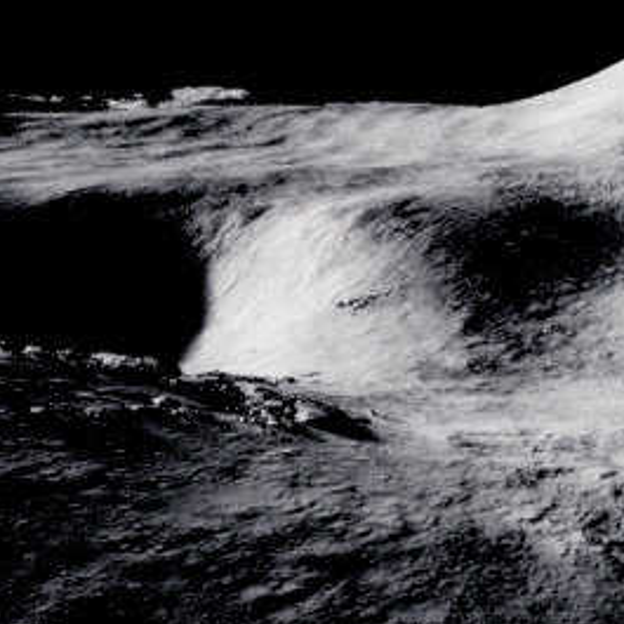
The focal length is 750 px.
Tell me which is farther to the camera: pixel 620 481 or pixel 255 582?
pixel 620 481

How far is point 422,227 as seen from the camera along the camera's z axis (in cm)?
7798

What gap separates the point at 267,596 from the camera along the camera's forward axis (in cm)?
1289

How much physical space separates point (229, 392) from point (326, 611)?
14.3 meters

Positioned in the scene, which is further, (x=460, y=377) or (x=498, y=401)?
(x=460, y=377)

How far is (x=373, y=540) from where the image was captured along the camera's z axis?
51.2 ft

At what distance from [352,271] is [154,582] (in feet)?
204

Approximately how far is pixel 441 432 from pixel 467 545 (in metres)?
11.1

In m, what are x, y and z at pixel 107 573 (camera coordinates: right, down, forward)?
(-3.48, 4.43, 12.64)

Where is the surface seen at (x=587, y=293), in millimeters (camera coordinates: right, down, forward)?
(23559, -1571, 65300)

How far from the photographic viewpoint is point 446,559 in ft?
50.5

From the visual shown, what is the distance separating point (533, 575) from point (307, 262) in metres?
65.5

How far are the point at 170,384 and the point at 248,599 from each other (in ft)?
42.2

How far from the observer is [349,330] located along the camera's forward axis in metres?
62.5

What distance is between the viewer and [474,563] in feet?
50.6

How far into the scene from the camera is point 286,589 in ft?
43.4

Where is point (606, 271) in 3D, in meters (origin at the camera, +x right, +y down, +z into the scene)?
(26.66, -3.59, 69.20)

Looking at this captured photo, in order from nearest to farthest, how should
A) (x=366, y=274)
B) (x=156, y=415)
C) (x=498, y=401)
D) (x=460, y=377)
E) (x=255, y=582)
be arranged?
(x=255, y=582), (x=156, y=415), (x=498, y=401), (x=460, y=377), (x=366, y=274)

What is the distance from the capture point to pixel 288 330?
225 ft

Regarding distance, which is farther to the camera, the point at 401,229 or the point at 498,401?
the point at 401,229

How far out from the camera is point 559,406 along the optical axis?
133 ft

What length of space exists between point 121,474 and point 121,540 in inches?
113

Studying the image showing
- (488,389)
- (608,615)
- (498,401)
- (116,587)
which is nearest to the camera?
(116,587)
